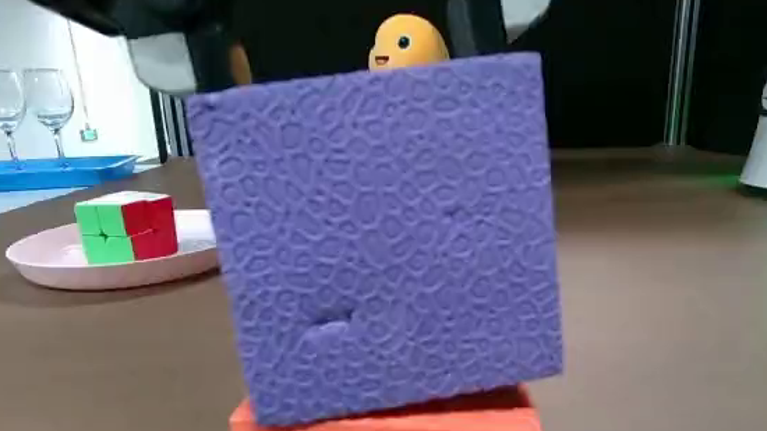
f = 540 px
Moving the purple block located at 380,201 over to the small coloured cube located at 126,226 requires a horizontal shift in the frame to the left.
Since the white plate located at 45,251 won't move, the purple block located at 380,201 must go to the left in the image to meet it.
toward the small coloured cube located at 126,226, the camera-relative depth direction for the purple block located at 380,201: farther
